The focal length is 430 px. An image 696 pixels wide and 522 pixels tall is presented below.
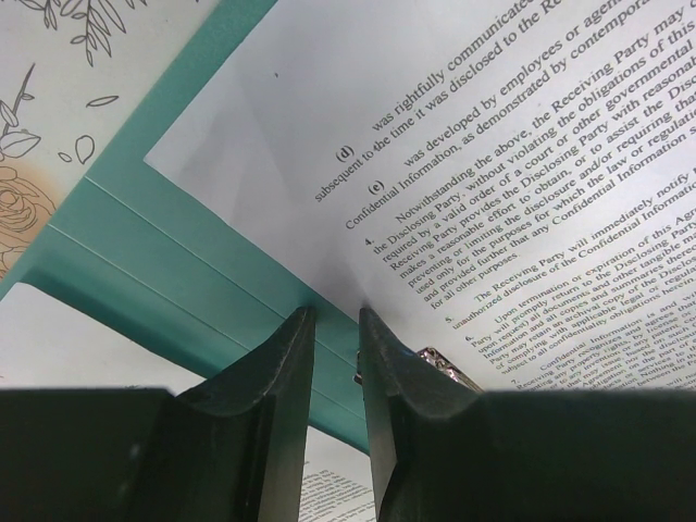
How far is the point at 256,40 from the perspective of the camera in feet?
0.315

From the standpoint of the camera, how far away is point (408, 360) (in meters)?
0.095

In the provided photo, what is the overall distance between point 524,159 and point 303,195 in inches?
2.38

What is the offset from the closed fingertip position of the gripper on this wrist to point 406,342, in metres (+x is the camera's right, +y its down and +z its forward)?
(0.026, 0.010, 0.007)

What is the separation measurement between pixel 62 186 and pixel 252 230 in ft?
0.176

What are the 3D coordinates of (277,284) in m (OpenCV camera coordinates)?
(-0.020, 0.006, 0.139)

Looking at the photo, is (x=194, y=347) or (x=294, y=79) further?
(x=194, y=347)

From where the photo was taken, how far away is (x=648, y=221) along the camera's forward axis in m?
0.126

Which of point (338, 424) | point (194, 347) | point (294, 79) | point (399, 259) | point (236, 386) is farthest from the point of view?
point (338, 424)

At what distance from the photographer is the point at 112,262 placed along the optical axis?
0.134 metres

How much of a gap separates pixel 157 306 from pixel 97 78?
73 mm

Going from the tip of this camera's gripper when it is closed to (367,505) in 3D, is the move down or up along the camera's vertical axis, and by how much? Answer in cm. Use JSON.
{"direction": "down", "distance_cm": 11.7}

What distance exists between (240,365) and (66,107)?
3.06 inches

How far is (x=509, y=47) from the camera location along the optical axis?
0.097 m

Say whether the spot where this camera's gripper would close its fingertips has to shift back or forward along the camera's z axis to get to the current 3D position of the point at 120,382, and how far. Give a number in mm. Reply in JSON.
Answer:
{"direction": "forward", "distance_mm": 20}

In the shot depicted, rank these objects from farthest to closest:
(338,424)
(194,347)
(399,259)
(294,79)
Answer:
(338,424)
(194,347)
(399,259)
(294,79)

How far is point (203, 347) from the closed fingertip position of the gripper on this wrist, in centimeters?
5.1

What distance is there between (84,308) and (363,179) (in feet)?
0.346

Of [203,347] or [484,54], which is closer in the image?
[484,54]

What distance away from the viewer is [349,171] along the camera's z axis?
11.5cm

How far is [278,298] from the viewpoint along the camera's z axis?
14.3 cm

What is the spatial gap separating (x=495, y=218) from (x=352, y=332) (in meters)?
0.063

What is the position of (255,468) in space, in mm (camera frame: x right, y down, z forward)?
(-11, 27, 56)

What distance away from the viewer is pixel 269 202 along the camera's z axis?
0.121m

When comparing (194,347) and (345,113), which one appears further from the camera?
(194,347)

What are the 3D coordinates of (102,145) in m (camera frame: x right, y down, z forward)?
(-0.062, -0.031, 0.111)

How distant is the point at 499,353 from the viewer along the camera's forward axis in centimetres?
16.1
